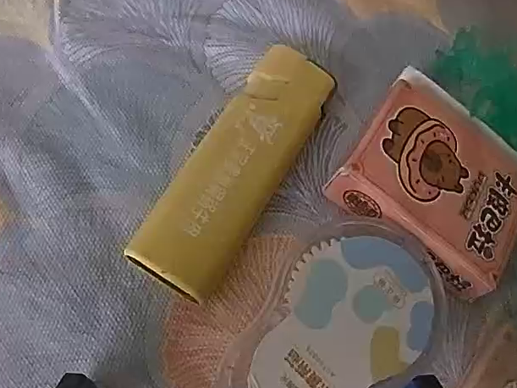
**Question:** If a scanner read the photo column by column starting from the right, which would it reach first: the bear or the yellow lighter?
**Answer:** The bear

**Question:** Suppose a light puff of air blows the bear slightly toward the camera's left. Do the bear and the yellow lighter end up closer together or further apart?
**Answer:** Closer together

